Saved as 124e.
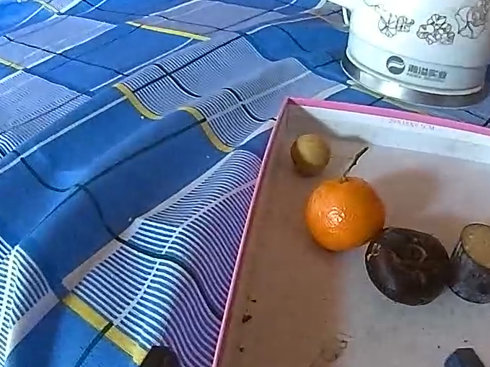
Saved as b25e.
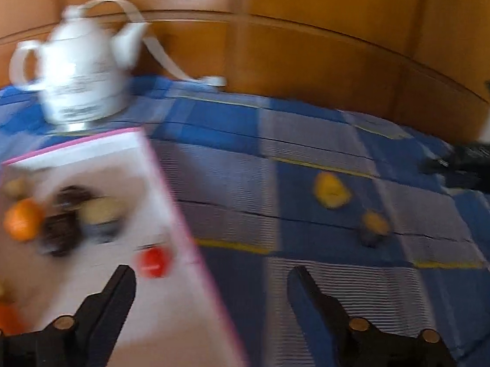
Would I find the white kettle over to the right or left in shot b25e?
left

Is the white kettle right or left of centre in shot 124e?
right

